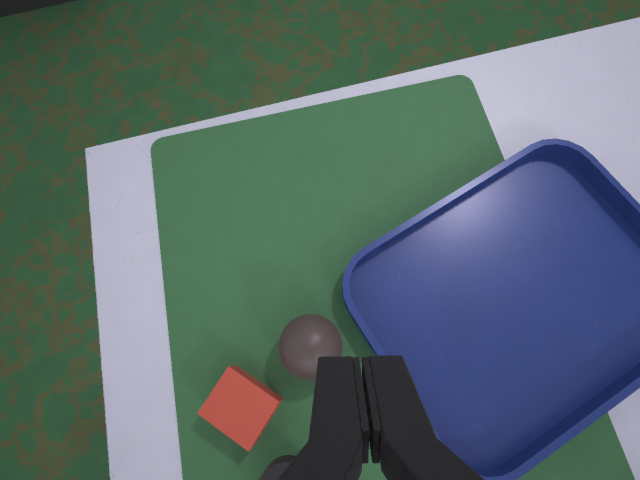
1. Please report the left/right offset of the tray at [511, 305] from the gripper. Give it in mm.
right: 161 mm
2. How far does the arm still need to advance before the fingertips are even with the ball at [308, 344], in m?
approx. 0.154 m
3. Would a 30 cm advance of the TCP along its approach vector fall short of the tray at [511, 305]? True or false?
false
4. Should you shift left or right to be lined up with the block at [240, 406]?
left
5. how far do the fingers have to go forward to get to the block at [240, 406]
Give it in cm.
approx. 14.8 cm
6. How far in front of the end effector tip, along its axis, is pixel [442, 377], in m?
approx. 0.175 m
